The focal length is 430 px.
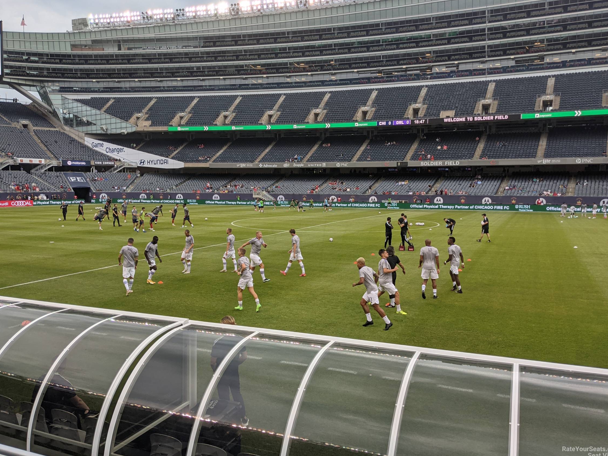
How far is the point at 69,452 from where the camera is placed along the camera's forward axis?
212 inches

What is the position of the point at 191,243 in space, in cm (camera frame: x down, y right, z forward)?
(62, -446, 1721)

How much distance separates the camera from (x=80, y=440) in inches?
210

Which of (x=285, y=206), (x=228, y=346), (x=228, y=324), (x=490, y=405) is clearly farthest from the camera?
(x=285, y=206)

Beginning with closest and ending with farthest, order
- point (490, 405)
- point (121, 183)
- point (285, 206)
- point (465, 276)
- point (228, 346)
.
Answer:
point (490, 405), point (228, 346), point (465, 276), point (285, 206), point (121, 183)

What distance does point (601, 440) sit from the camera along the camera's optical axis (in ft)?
12.2

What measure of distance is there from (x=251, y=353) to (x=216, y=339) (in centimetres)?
55

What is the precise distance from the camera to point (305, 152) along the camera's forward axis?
7485 cm

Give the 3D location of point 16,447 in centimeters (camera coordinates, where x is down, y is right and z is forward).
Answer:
(288, -377, 575)

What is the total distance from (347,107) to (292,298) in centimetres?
6666

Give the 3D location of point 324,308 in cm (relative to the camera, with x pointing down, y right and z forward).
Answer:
(237, 60, 1281)

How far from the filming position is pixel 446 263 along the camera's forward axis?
1833 centimetres

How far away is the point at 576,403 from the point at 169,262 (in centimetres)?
1854

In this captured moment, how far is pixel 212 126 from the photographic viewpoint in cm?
7740

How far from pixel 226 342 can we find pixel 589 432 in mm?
3817

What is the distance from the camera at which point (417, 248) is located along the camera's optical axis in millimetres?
24171

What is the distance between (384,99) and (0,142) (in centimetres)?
6439

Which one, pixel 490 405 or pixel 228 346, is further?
pixel 228 346

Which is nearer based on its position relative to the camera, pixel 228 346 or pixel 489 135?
pixel 228 346

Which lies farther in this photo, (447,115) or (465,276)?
(447,115)

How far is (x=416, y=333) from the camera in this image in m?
10.6

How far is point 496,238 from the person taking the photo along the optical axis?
88.6ft

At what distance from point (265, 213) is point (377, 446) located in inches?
1723
